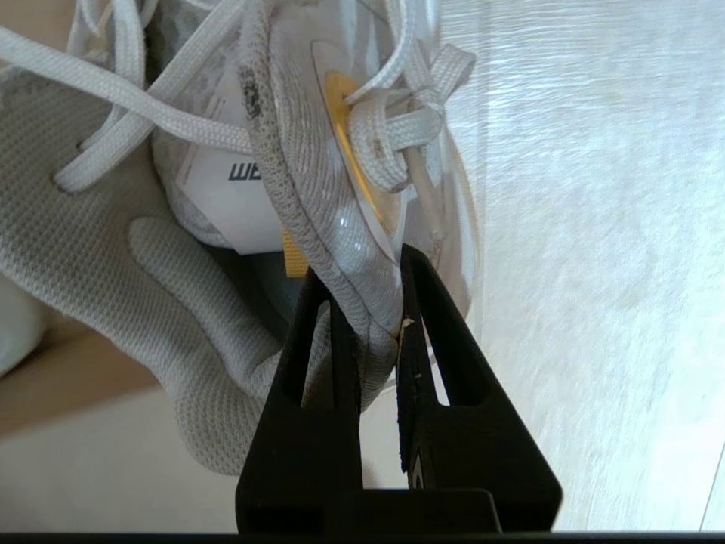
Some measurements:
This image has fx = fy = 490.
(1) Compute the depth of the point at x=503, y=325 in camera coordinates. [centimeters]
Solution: approximately 36.8 cm
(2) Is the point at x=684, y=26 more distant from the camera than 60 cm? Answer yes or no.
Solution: no
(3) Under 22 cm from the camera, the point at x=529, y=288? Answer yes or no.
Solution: no
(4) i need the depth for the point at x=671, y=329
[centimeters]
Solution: approximately 36.7 cm
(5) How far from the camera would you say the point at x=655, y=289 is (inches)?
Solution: approximately 14.0 in
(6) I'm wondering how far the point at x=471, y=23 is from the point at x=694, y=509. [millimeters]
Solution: approximately 441 mm
